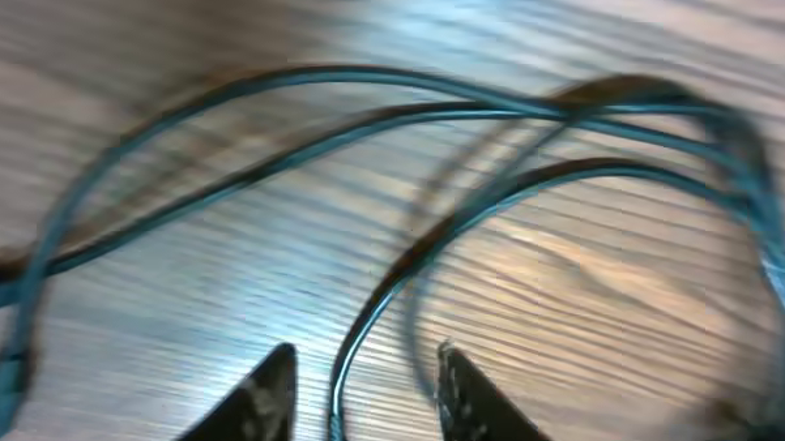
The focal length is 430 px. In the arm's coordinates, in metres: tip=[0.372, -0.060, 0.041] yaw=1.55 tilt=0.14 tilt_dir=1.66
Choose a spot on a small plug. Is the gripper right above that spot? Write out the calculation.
Small plug: at (0, 390)
Going straight down, the gripper lands at: (348, 256)
Error right in the picture ~ -0.121 m
Error up in the picture ~ -0.047 m
Picture right, in the arm's axes = (cos(yaw), sin(yaw)) = (cos(1.55), sin(1.55)) = (0.021, 1.000)
Picture up, in the arm's axes = (-sin(yaw), cos(yaw)) = (-1.000, 0.021)
Move = error right * picture right + error up * picture up = -0.121 * (0.021, 1.000) + (-0.047) * (-1.000, 0.021) = (0.044, -0.122) m
New position = tip + move = (0.372, -0.060) + (0.044, -0.122) = (0.416, -0.182) m
Distance to move = sqrt(0.044**2 + (-0.122)**2) = 0.130 m
Lined up (within 0.02 m)? 0.130 >= 0.02, so no
